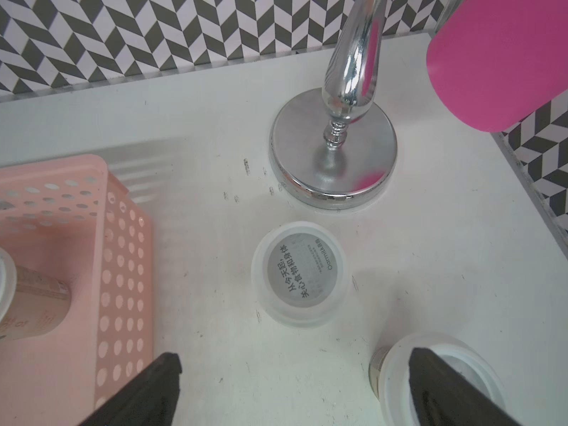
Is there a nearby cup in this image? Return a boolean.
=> True
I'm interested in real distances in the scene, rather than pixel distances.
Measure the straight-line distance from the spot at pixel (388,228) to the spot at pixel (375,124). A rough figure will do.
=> 5 inches.
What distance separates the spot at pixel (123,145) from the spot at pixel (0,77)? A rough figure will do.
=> 7 inches.
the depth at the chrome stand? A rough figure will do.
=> 11 inches.
